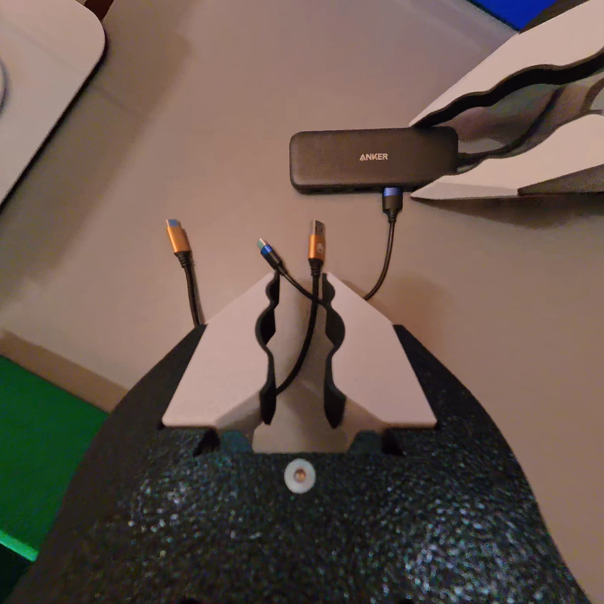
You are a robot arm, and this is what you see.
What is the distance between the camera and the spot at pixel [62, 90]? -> approx. 20.5 centimetres
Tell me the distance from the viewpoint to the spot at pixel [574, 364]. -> approx. 19.0 centimetres
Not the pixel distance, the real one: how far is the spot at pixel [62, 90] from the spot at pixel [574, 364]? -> approx. 45.4 centimetres
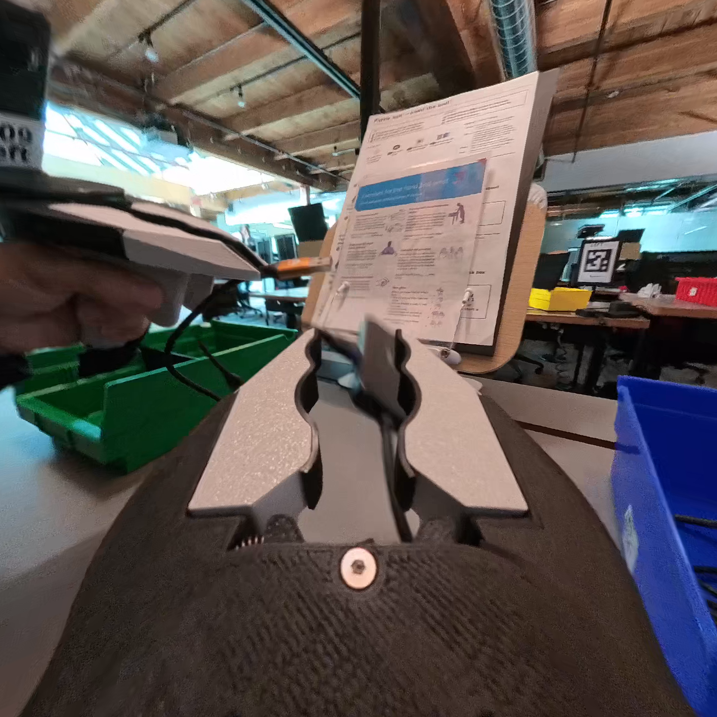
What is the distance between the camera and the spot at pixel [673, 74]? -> approx. 356.9 centimetres
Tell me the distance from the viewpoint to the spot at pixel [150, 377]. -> approx. 29.8 centimetres
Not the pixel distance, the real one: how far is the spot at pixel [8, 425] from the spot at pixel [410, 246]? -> approx. 61.1 centimetres
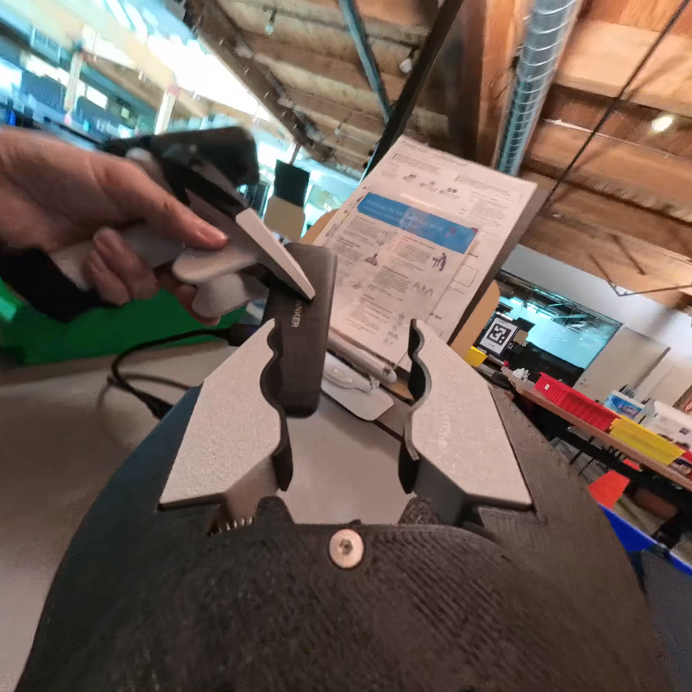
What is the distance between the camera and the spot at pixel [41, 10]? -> approx. 404.1 centimetres
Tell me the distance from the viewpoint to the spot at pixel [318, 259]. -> approx. 19.6 centimetres
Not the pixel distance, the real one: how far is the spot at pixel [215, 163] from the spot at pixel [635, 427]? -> approx. 199.8 centimetres
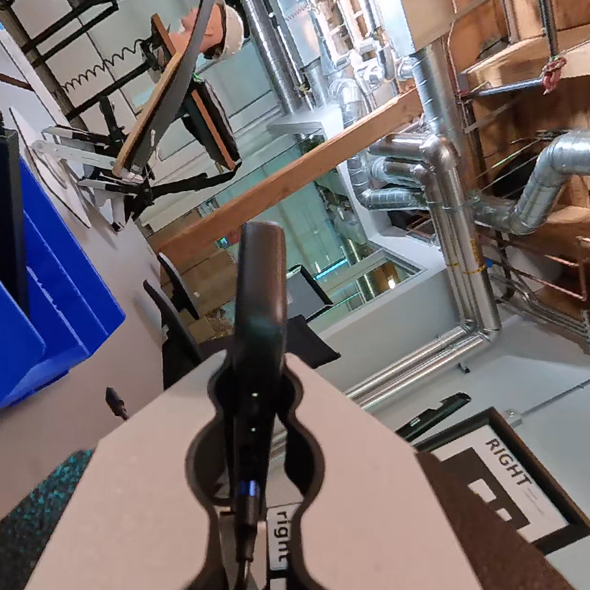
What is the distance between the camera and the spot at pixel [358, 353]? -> approx. 456.8 centimetres
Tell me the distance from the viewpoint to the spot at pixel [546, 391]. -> approx. 362.2 centimetres
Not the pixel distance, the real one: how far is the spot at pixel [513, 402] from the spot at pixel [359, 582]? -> approx. 401.4 centimetres
